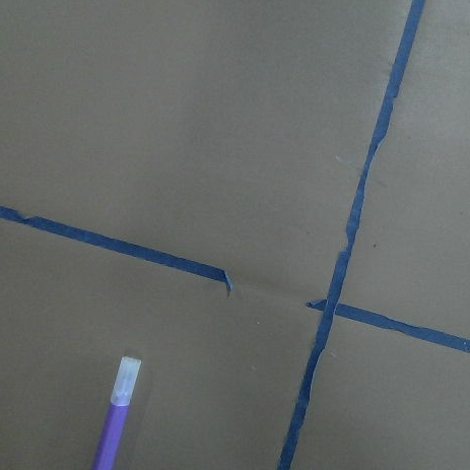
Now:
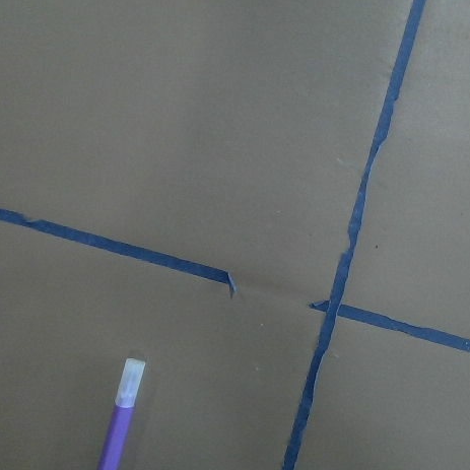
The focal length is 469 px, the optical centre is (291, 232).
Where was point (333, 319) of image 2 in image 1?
[330, 318]
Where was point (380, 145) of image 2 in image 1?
[379, 143]
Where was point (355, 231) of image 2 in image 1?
[353, 230]
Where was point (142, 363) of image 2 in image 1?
[138, 362]
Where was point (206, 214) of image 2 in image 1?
[203, 212]
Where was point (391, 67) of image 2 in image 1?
[391, 64]
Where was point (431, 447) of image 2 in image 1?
[429, 447]
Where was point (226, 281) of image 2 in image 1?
[223, 280]
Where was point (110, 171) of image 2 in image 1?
[106, 167]
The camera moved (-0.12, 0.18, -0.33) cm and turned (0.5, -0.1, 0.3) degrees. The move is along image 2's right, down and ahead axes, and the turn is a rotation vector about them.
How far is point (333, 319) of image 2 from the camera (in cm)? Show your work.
Match in image 1: (330, 318)
Lens distortion: small
Without the rotation = (330, 318) rotated by (-0.5, 0.1, -0.3) degrees = (331, 322)
Parallax in y = 322 - 319 = 3 px, too small to triangulate
Estimated depth ≈ 38.3 cm
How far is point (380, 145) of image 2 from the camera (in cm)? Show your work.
Match in image 1: (379, 143)
Lens distortion: small
Without the rotation = (379, 143) rotated by (-0.5, 0.1, -0.3) degrees = (379, 147)
Parallax in y = 147 - 145 = 2 px, too small to triangulate
Estimated depth ≈ 38.8 cm
